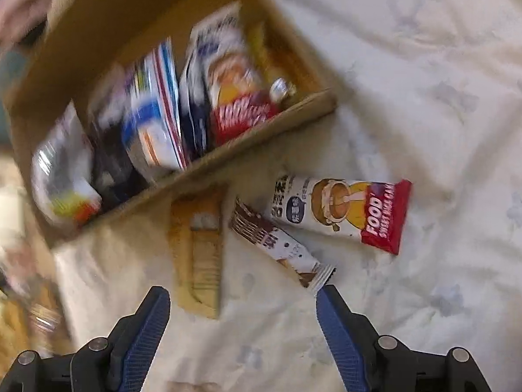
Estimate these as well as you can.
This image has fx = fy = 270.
Say which is more distant from the camera: the box or the brown bar.
The brown bar.
Kindly provide the distance between the red-ended rice cake pack at (x=341, y=210) and the box at (x=254, y=135). Give it in centimeters.
6.9 cm.
Please tell me how long the tan packet is. Give it in centimeters.
10.3 cm.
From the tan packet at (x=199, y=253), how far is the brown bar at (x=280, y=249), in centimeters?
7.4 cm.
Determine whether the red-ended rice cake pack or the tan packet is closer to the camera.
The red-ended rice cake pack.
